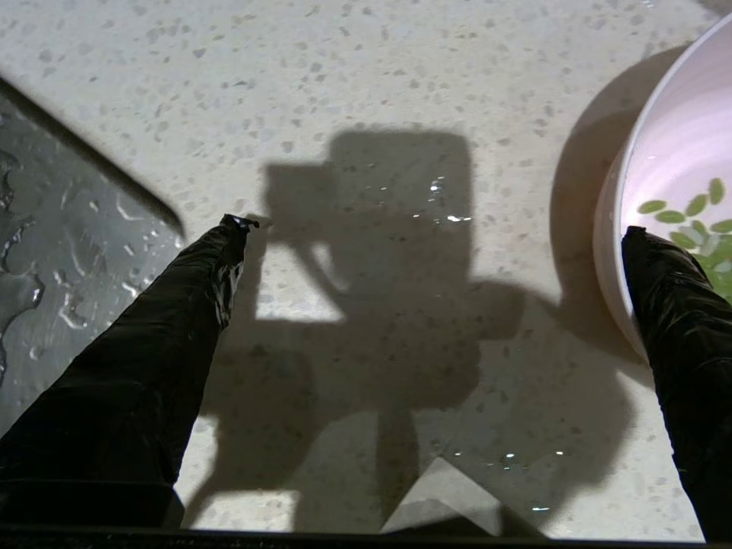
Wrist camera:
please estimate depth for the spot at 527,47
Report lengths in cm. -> 17.0 cm from the camera.
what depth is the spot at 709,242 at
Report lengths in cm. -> It's 15.1 cm away.
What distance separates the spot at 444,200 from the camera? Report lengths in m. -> About 0.165 m.
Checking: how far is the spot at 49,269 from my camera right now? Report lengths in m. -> About 0.365 m from the camera.
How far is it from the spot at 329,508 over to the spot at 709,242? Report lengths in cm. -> Around 14.5 cm, point to point.
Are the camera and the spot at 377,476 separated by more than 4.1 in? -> Yes
